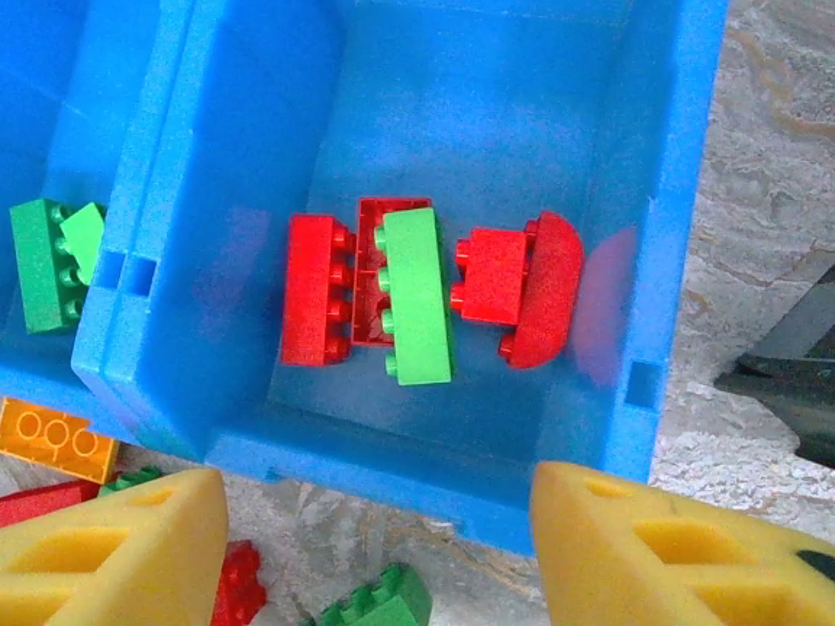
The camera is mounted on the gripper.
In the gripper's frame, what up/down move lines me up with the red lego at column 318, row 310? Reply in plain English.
The TCP, moving up or down in the gripper frame to center on the red lego at column 318, row 310, needs to go 4.1 centimeters down.
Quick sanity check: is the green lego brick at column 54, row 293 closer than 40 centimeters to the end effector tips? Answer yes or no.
yes
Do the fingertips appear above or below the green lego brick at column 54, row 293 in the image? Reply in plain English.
In the image, the fingertips are below the green lego brick at column 54, row 293.
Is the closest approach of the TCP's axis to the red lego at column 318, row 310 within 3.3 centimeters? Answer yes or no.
no
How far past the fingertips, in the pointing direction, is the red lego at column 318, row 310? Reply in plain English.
The red lego at column 318, row 310 lies ahead of the gripper tips, along the gripper axis, by 14.0 centimeters.
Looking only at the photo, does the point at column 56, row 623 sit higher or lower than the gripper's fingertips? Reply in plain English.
The point at column 56, row 623 is lower in the photo.
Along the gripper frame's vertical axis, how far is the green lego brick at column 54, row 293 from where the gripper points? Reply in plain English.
The up/down move of the end effector in its own frame that lines it up with the green lego brick at column 54, row 293 is 4.6 centimeters down.
